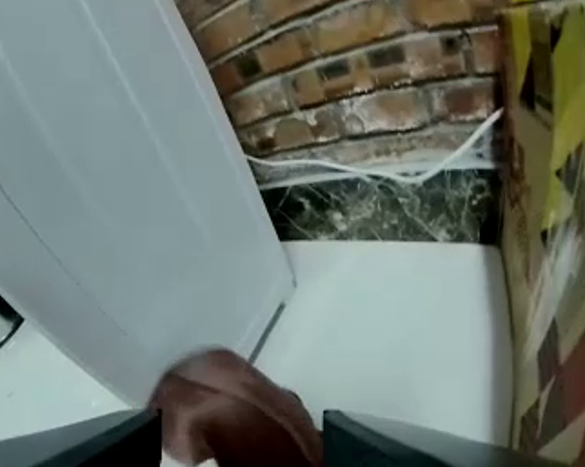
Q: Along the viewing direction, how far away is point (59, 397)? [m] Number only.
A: 0.354
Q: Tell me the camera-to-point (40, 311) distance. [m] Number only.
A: 0.141
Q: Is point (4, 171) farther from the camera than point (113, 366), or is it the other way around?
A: point (113, 366)
